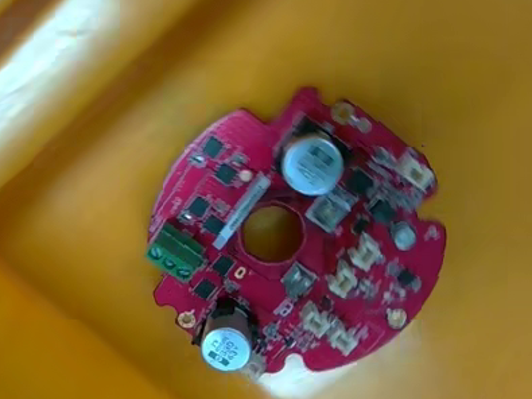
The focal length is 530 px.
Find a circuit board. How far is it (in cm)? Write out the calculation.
Location: (309, 290)
Edges: (149, 261), (418, 210)
Span in the image = sqrt((418 - 149)**2 + (261 - 210)**2) = 274 px
Real span ~ 8.2 cm
Distance = focal length * real span / span in the image = 530 * 8.2 / 274 = 15.9 cm
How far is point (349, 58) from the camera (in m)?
0.153
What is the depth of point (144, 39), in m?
0.088
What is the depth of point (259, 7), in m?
0.146
